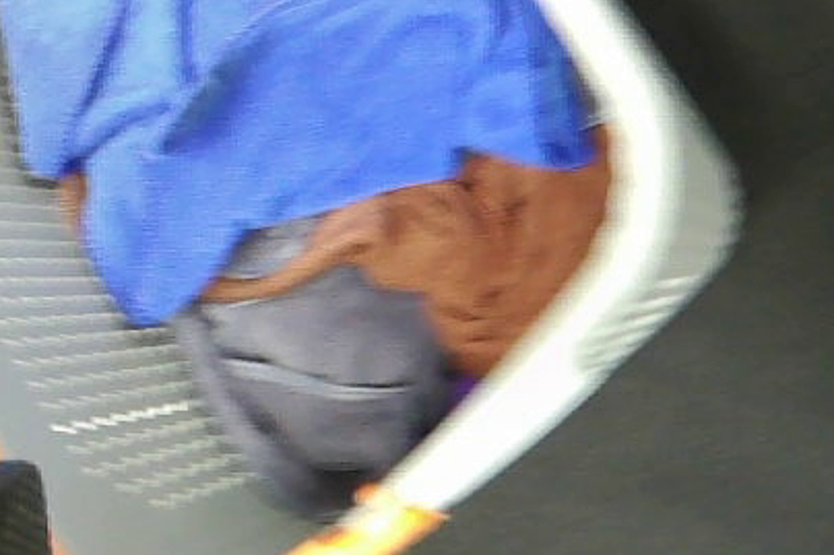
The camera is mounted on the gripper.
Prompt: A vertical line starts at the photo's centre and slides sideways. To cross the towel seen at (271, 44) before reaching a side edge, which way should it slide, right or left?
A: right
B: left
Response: B: left

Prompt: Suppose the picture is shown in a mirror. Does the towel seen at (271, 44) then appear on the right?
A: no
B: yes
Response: B: yes

